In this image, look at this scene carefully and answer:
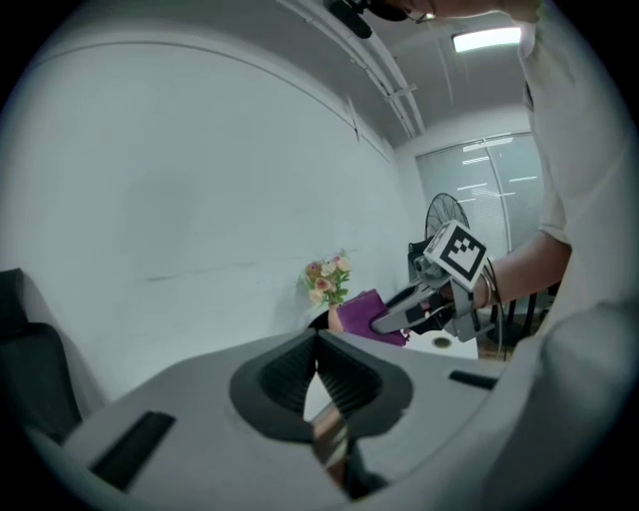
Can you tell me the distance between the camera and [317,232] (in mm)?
694

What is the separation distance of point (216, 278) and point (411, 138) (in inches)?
123.51

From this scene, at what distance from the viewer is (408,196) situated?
6.928 ft

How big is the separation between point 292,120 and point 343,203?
21.81 inches

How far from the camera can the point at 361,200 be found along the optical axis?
3.413 feet

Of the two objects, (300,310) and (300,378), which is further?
(300,310)

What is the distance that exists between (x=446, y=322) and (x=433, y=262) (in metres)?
0.089

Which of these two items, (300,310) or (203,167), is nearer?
(203,167)

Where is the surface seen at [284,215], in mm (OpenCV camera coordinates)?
(-143, -162, 576)

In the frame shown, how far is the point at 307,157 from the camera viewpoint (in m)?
0.688

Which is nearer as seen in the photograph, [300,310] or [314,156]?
[300,310]

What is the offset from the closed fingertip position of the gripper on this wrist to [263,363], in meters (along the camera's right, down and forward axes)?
(-0.035, -0.003, -0.051)

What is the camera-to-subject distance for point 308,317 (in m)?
0.624

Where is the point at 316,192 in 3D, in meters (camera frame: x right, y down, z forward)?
(-0.021, -0.317, 0.714)

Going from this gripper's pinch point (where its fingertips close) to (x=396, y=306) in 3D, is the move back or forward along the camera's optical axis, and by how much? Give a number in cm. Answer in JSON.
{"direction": "forward", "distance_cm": 7.7}

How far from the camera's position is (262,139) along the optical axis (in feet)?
1.689

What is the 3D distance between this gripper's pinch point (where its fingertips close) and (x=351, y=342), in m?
0.026

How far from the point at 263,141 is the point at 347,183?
59.1 centimetres

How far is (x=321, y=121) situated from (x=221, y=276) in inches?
43.14

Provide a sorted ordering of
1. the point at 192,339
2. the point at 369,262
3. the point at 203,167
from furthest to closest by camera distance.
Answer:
1. the point at 369,262
2. the point at 203,167
3. the point at 192,339

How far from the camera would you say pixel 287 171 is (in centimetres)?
59.9

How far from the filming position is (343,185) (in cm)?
89.6

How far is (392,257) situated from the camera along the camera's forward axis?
4.591 ft

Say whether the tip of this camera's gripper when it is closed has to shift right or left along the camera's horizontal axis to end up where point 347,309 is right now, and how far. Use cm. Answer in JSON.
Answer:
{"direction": "right", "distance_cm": 3.0}

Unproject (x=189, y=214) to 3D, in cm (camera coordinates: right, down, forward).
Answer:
(-37.7, -12.1, 34.5)

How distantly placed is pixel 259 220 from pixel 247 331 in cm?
38.5

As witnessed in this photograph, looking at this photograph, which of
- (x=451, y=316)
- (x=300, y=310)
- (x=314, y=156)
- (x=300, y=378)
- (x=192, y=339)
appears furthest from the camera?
(x=314, y=156)
